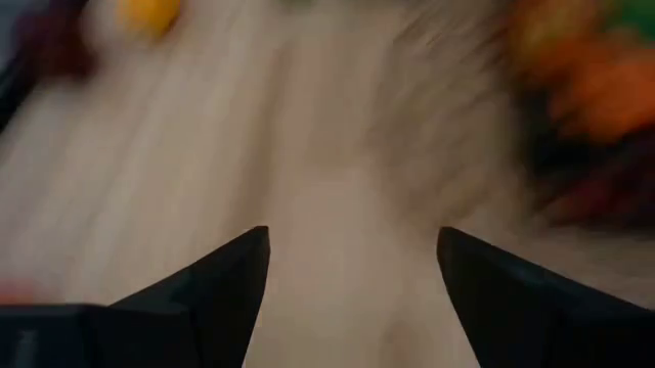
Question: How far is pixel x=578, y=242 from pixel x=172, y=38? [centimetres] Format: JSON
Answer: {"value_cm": 43}

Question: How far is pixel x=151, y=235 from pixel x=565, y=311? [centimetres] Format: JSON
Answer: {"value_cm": 29}

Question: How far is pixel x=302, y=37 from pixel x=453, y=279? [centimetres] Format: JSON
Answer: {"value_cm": 33}

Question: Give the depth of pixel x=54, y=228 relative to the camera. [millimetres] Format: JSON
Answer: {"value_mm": 277}

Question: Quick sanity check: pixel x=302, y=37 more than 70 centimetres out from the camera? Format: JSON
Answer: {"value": false}

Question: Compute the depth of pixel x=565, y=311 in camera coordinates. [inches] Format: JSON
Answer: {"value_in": 2}

